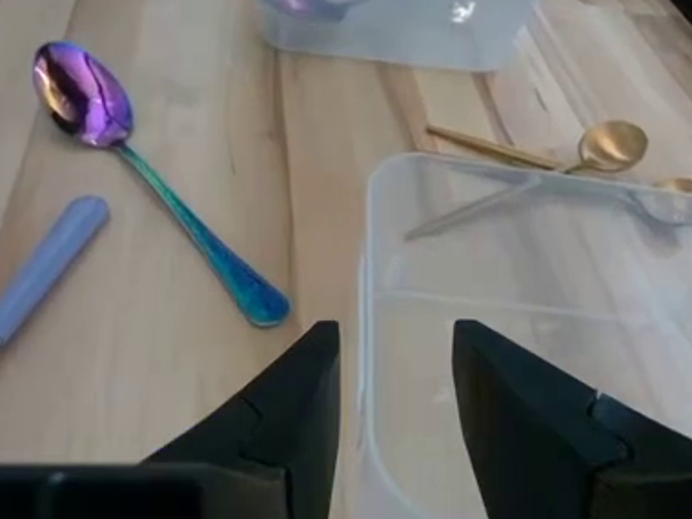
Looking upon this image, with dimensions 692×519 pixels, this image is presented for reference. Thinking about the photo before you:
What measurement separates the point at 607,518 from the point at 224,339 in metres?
0.213

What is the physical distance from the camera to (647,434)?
0.066 meters

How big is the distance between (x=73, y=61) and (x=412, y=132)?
19.7cm

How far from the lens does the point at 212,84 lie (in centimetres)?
36.5

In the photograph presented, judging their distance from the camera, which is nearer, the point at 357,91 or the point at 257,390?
the point at 257,390

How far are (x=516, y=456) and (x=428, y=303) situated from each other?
0.210 metres

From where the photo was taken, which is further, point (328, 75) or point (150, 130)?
point (328, 75)

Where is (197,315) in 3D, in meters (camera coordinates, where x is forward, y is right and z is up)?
(0.262, -0.065, -0.025)

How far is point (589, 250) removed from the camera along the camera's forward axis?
13.01 inches

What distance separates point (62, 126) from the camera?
0.308 metres

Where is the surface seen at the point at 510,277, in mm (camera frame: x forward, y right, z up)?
(308, 86, -9)

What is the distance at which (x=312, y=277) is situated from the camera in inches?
11.25

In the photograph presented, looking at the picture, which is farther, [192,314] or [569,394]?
[192,314]

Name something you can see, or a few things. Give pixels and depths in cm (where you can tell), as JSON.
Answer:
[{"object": "purple spoon", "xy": [144, 173], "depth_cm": 30.1}, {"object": "clear container", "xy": [645, 328]}]

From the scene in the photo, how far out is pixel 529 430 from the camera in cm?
7.6

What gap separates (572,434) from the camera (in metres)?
0.066

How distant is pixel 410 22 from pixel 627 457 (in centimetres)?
36.9

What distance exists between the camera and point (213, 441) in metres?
0.063
